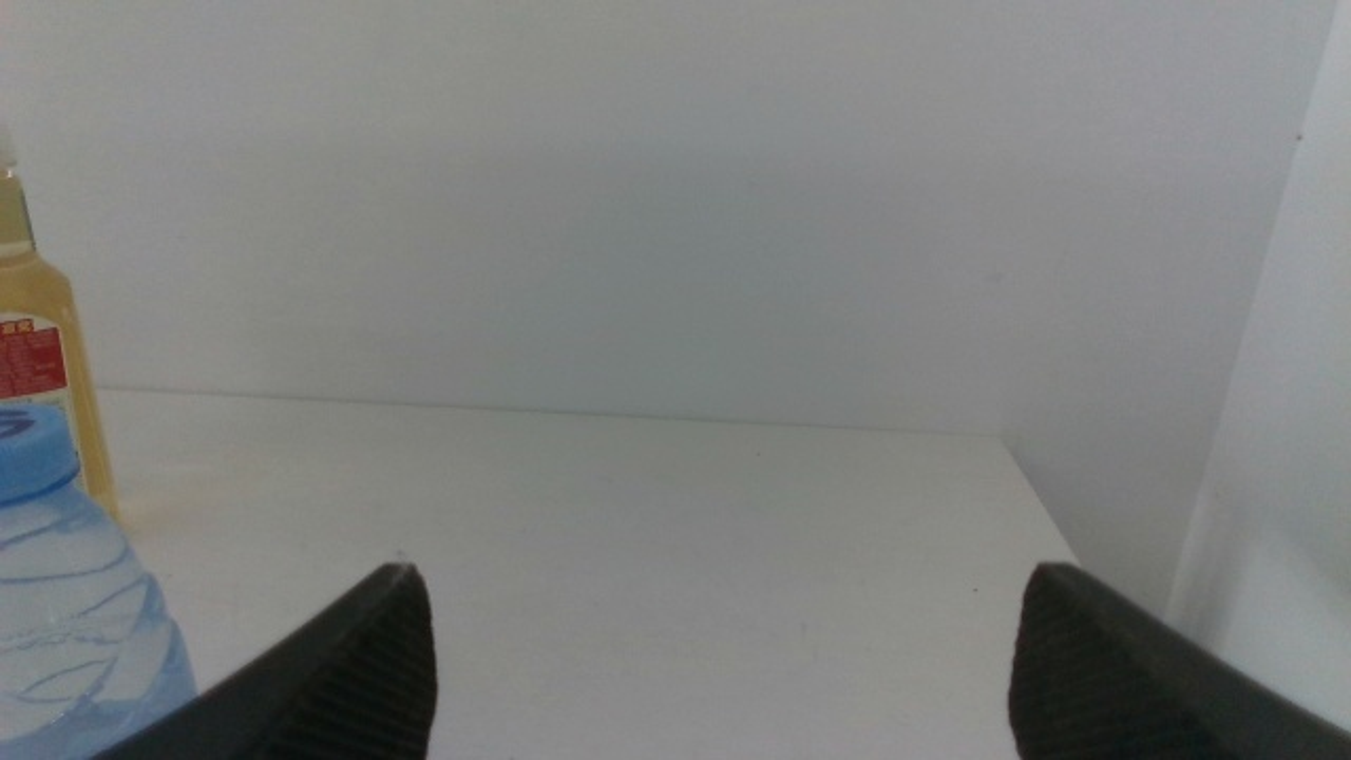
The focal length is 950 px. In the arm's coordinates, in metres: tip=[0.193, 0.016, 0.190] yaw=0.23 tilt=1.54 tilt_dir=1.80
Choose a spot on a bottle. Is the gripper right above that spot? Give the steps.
Bottle: at (96, 668)
Where the gripper would land: below the image
Gap right in the image ≈ -0.142 m
Gap up in the image ≈ 0.092 m
Image right, in the arm's axes = (cos(yaw), sin(yaw)) = (cos(0.23), sin(0.23)) = (0.974, 0.228)
Image up, in the arm's axes = (-sin(yaw), cos(yaw)) = (-0.228, 0.974)
Move = gap right × image right + gap up × image up = -0.142 × (0.974, 0.228) + 0.092 × (-0.228, 0.974) = (-0.159, 0.057) m
New position = tip + move = (0.193, 0.016) + (-0.159, 0.057) = (0.034, 0.073) m
Distance to move = √((-0.159)² + 0.057²) = 0.169 m
Lined up (within 0.02 m)? 0.169 ≥ 0.02, so no
